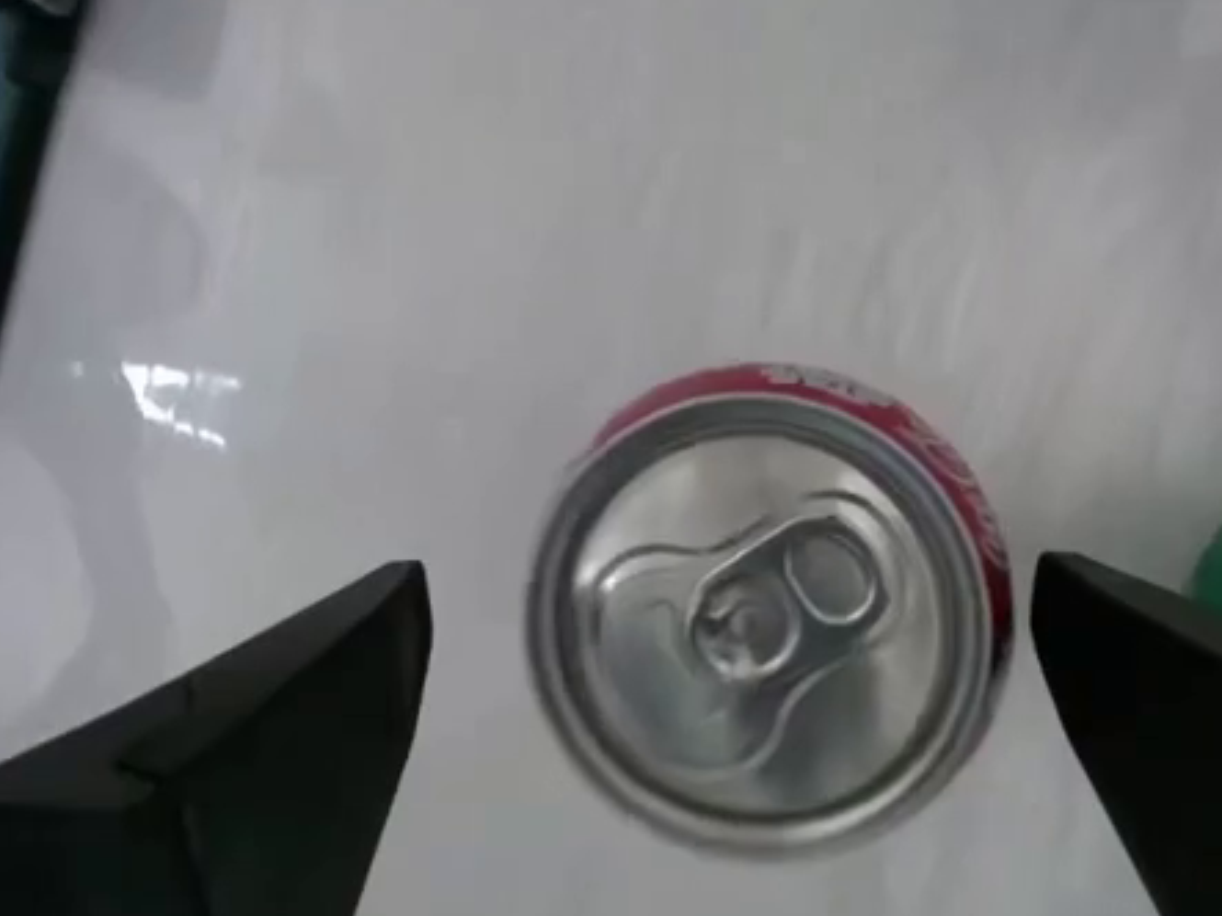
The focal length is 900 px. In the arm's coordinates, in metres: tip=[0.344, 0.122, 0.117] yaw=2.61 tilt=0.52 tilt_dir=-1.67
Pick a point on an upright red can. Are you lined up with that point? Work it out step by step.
Upright red can: pixel (768, 608)
Going straight down, the gripper lands at: (734, 617)
Error right in the picture ≈ 0.004 m
Error up in the picture ≈ 0.001 m
Picture right, in the arm's axes = (cos(yaw), sin(yaw)) = (cos(2.61), sin(2.61)) = (-0.862, 0.507)
Picture up, in the arm's axes = (-sin(yaw), cos(yaw)) = (-0.507, -0.862)
Move = error right * picture right + error up * picture up = 0.004 * (-0.862, 0.507) + 0.001 * (-0.507, -0.862) = (-0.004, 0.001) m
New position = tip + move = (0.344, 0.122) + (-0.004, 0.001) = (0.340, 0.123) m
Length of the move = sqrt((-0.004)^2 + 0.001^2) = 0.004 m
Lined up (within 0.02 m)? 0.004 < 0.02, so yes
